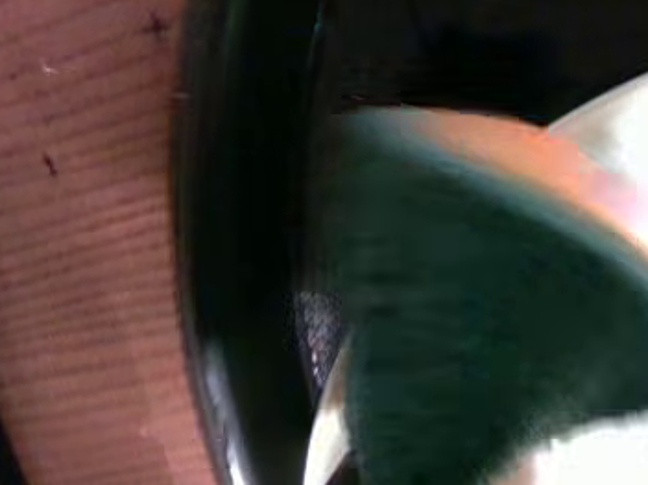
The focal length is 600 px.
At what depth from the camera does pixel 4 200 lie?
0.14 meters

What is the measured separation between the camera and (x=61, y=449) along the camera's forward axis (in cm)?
15.4

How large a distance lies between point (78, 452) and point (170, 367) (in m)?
0.04

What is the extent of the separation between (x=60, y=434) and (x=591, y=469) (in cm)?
12.4

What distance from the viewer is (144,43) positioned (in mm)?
124

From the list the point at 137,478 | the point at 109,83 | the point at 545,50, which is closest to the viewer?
the point at 545,50

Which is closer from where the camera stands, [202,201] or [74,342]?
[202,201]

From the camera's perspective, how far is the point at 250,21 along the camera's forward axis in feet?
0.35

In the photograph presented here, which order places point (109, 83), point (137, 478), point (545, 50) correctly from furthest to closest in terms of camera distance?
point (137, 478) > point (109, 83) > point (545, 50)

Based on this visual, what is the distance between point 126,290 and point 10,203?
0.100 ft

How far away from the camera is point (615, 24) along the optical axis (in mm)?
102

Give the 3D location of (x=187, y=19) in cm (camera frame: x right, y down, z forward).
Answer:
(-2.5, -4.2, 11.8)

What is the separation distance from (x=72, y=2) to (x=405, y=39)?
0.215 feet

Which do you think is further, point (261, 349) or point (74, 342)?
point (74, 342)

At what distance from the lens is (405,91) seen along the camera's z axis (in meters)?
0.11

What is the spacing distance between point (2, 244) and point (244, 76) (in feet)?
0.24

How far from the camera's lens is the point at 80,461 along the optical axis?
6.05 inches

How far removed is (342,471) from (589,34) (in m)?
0.09

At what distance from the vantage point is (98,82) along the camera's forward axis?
128 mm

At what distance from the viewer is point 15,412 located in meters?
0.15

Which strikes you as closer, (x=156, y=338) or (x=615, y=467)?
(x=615, y=467)

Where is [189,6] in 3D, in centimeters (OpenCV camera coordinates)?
(-2.4, -4.4, 11.8)

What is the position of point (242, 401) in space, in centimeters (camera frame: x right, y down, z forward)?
(-1.5, 2.9, 11.2)
